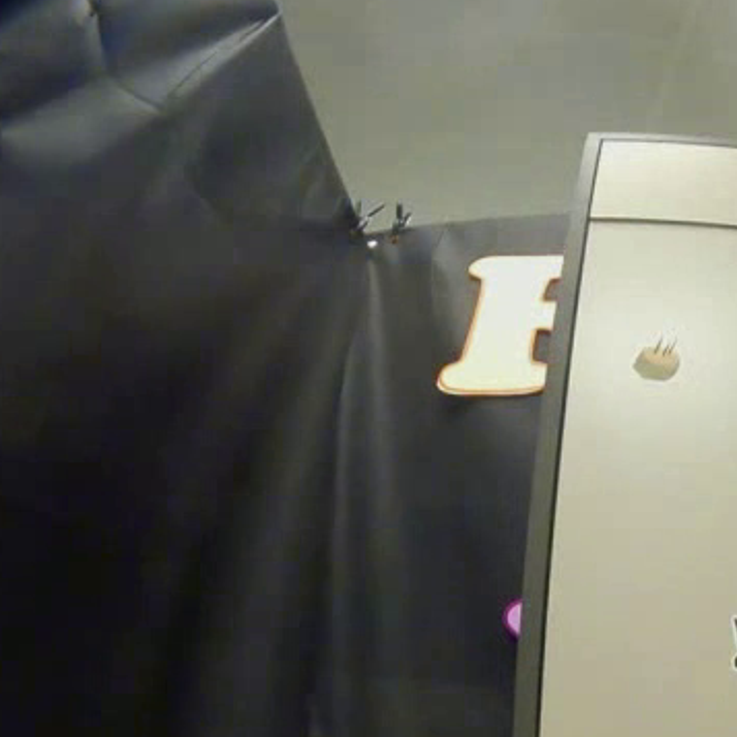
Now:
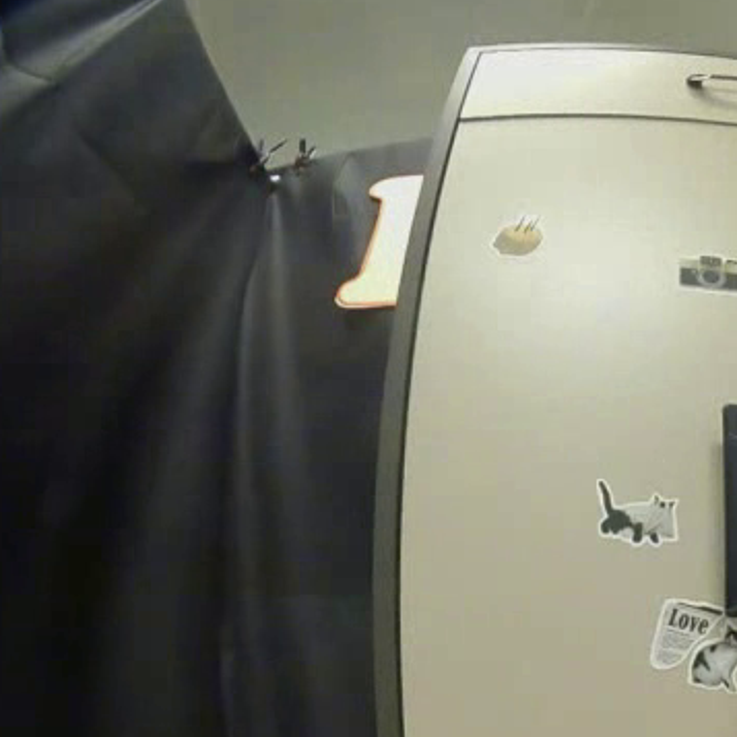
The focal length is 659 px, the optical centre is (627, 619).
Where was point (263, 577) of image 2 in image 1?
[354, 652]
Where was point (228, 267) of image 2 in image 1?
[328, 337]
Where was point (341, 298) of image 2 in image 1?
[442, 382]
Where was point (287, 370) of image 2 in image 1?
[386, 449]
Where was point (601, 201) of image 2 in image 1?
[735, 327]
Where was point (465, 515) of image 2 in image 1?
[607, 641]
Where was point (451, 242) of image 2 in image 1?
[591, 360]
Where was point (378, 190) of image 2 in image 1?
[479, 269]
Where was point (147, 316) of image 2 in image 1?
[251, 385]
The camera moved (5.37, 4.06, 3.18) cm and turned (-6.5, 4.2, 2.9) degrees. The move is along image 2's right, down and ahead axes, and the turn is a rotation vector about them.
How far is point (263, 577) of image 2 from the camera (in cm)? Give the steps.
Same point in image 1: (354, 652)
Lens distortion: too large to triangulate
Depth by eye ≈ 78.2 cm
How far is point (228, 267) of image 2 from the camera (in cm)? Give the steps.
Same point in image 1: (328, 337)
Lens distortion: too large to triangulate
Depth by eye ≈ 67.6 cm
